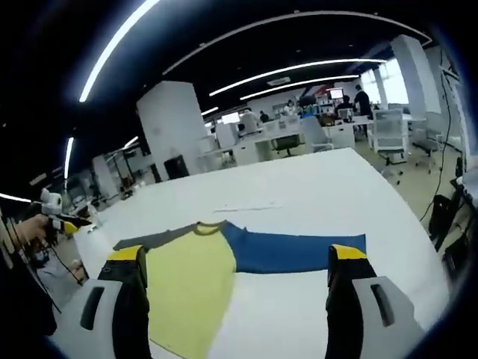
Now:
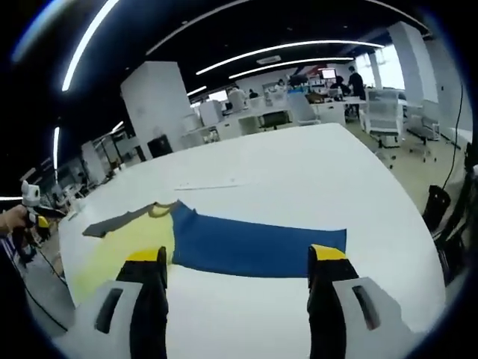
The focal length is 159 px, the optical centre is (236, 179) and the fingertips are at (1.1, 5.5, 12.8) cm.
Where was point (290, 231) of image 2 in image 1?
[323, 239]
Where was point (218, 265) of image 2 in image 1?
[272, 271]
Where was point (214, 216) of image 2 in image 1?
[263, 232]
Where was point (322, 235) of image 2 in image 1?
[345, 240]
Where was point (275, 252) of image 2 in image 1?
[315, 255]
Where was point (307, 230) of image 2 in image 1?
[335, 238]
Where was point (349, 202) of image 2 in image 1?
[363, 216]
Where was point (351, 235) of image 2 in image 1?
[369, 241]
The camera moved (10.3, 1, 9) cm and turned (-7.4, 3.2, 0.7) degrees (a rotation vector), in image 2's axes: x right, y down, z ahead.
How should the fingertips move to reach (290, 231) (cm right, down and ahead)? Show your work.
Same point in image 1: (323, 239)
Lens distortion: too large to triangulate
Depth ≈ 25.9 cm
Right of the camera ≈ 9.6 cm
Down from the camera ≈ 9.2 cm
Offset = (right, down, depth) − fingertips = (9.6, 9.2, 25.9) − (1.1, 5.5, 12.8) = (8.5, 3.7, 13.1) cm
Between the fingers? no
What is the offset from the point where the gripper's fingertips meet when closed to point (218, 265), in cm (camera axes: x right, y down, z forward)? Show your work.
Same point in image 1: (272, 271)
Lens distortion: too large to triangulate
Depth ≈ 23.7 cm
Right of the camera ≈ -3.1 cm
Down from the camera ≈ 14.5 cm
Offset = (right, down, depth) − fingertips = (-3.1, 14.5, 23.7) − (1.1, 5.5, 12.8) = (-4.2, 9.0, 10.9) cm
Between the fingers? no
